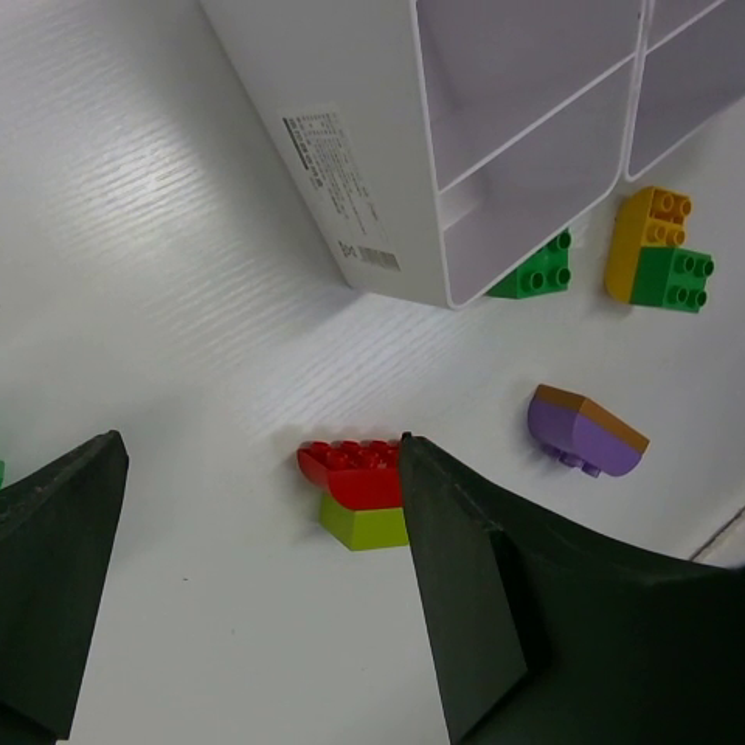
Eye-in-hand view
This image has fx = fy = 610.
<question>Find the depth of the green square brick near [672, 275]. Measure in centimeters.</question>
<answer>31.2 centimeters</answer>
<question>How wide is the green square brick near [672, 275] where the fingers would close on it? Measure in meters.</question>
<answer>0.037 meters</answer>
